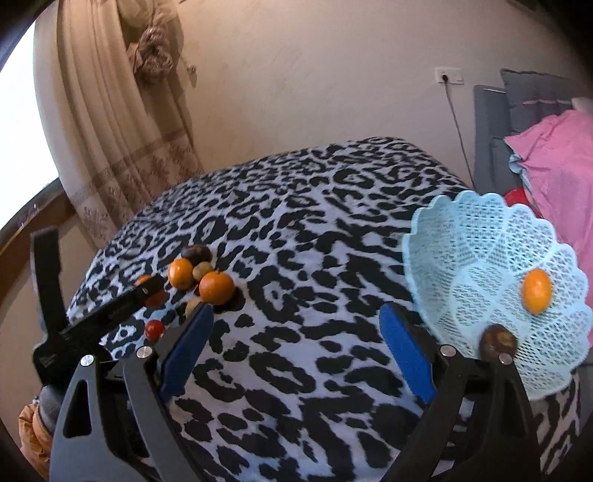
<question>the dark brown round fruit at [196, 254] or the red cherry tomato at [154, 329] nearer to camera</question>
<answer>The red cherry tomato.</answer>
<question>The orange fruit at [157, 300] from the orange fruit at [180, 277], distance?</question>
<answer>50mm.</answer>
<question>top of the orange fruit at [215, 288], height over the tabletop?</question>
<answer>30mm.</answer>
